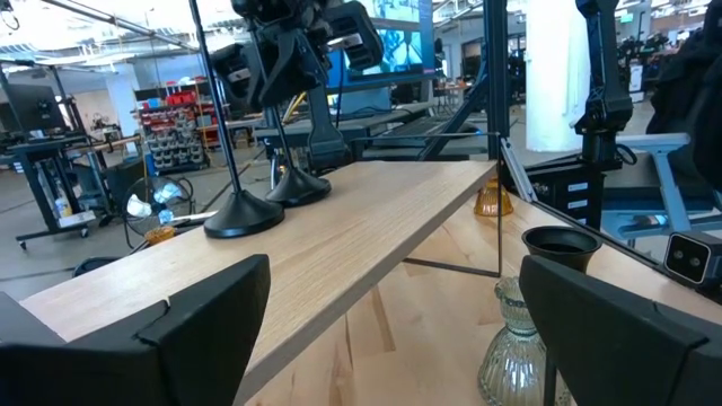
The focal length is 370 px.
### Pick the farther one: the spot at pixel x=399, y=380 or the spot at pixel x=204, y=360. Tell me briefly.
The spot at pixel x=399, y=380 is further away.

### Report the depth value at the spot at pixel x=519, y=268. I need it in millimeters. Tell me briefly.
About 479 millimeters.

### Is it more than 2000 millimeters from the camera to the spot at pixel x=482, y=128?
No.

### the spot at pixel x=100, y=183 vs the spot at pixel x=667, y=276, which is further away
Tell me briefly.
The spot at pixel x=100, y=183 sits farther back.

